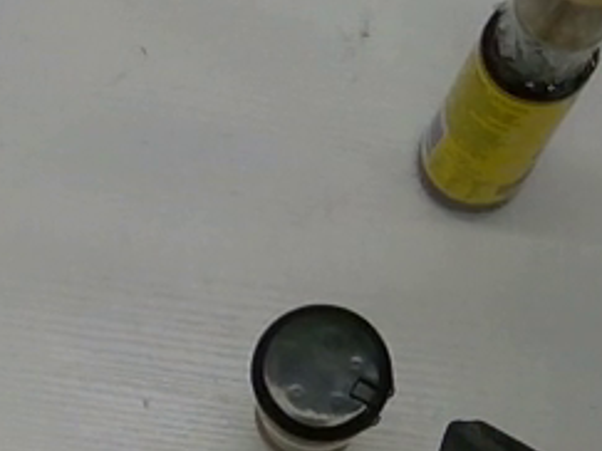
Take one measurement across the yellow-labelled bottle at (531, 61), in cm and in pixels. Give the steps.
Real span ~ 3.4 cm
Edges: (484, 31), (578, 92)
Span in the image = sqrt((578 - 484)**2 + (92 - 31)**2) = 112 px
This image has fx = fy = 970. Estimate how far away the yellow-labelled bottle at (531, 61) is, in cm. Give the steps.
Depth = focal length * real span / span in the image = 970 * 3.4 / 112 = 29.4 cm
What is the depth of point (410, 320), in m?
0.384
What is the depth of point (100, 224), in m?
0.401
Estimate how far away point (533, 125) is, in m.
0.309
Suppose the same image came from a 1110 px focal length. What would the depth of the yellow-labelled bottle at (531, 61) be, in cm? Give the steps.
Depth = focal length * real span / span in the image = 1110 * 3.4 / 112 = 33.7 cm
